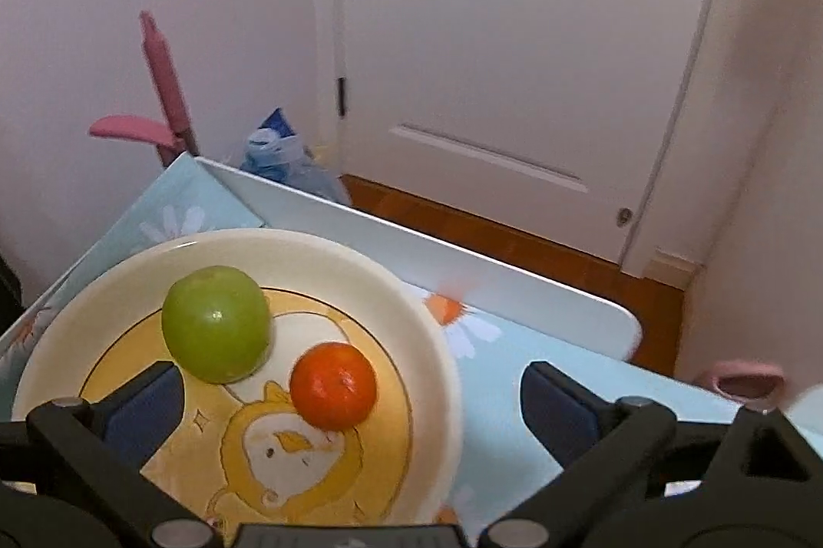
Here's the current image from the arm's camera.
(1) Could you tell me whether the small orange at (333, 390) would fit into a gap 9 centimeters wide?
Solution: Yes.
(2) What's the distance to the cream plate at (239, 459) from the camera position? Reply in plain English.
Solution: Around 23.9 centimeters.
